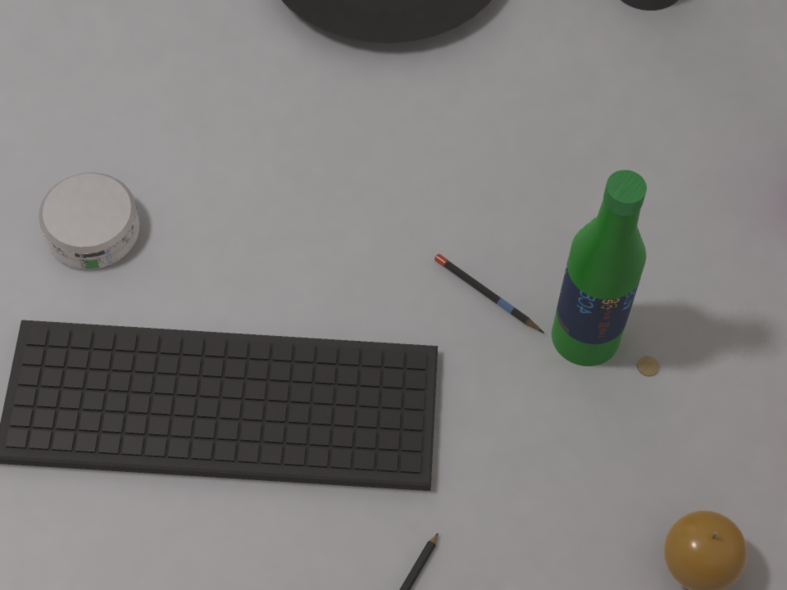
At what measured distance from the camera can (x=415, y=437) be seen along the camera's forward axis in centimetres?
128.1

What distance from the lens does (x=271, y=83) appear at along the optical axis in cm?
148.2

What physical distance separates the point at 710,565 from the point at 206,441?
0.414 metres

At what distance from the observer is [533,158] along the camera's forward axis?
144.6 cm

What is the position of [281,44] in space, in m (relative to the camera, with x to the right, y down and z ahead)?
(-0.108, -0.243, 1.507)

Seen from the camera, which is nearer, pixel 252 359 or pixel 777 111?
pixel 252 359

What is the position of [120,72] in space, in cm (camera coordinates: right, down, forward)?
(-26.0, -21.3, 148.5)

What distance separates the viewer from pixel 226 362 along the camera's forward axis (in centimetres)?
131.5

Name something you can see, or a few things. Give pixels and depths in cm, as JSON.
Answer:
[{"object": "keyboard", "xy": [220, 405], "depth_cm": 129.5}, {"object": "coin", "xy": [648, 366], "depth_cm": 133.6}]

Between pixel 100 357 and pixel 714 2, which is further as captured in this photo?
pixel 714 2

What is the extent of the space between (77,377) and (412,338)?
11.28 inches

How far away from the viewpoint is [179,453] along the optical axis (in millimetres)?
1269

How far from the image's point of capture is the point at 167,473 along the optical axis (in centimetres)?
127.3

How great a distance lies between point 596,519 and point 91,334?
45.1cm

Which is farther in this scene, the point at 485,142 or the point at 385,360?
the point at 485,142

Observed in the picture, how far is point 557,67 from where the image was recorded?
1501 millimetres

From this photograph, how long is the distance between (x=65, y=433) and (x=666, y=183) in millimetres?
586

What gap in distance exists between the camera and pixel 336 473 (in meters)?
1.267
